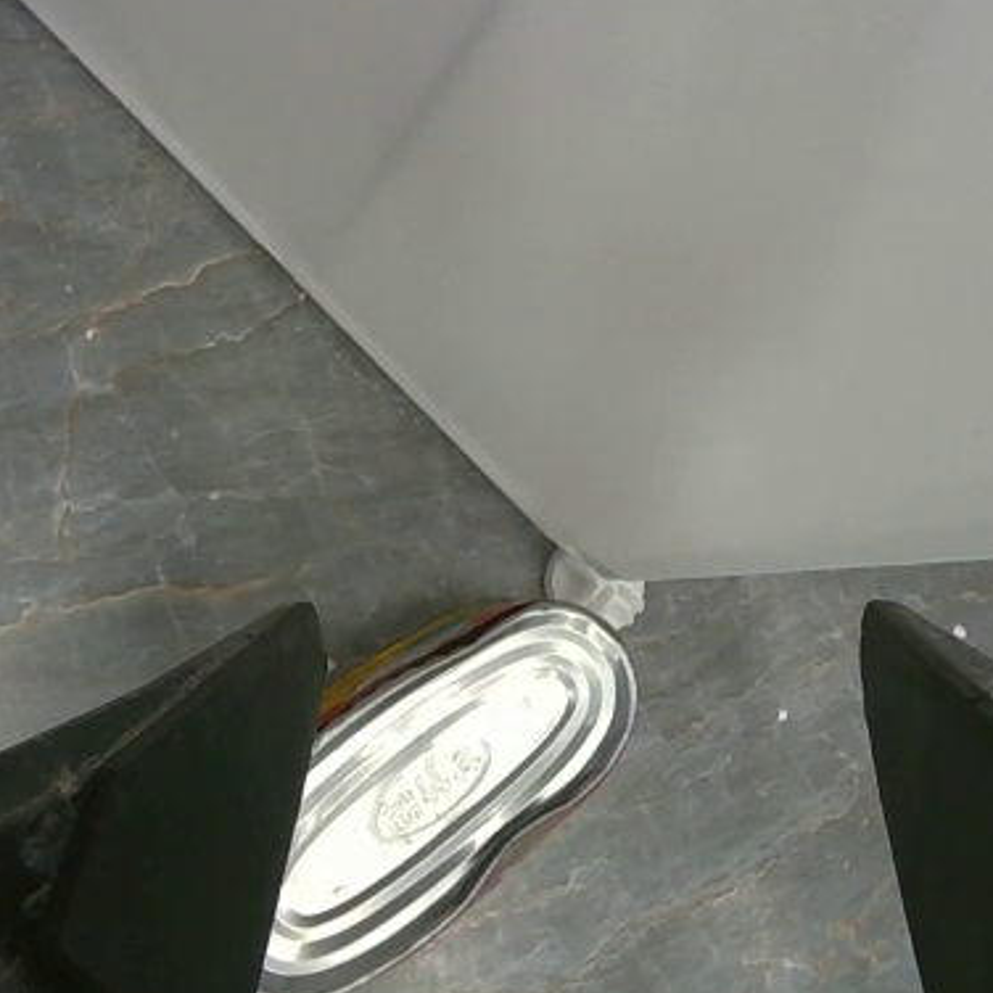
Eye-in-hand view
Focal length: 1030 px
To grasp the oval tin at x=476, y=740, the jaws have to slide left.
